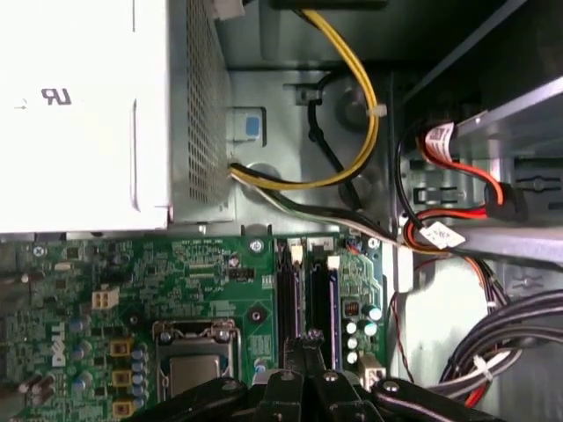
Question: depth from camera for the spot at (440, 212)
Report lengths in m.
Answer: 0.180

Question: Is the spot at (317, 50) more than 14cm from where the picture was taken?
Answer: yep

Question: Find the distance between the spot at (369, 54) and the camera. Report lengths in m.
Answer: 0.208

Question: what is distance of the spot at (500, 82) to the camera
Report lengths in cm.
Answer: 13.2

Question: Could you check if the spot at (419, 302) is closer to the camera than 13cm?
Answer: nope

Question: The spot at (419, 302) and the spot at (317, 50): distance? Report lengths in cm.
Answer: 17.5

